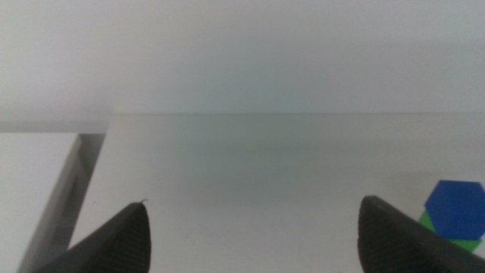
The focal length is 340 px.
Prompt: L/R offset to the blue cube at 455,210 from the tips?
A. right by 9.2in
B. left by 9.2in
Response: A

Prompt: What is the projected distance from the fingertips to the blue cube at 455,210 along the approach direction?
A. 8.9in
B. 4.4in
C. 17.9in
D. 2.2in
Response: A

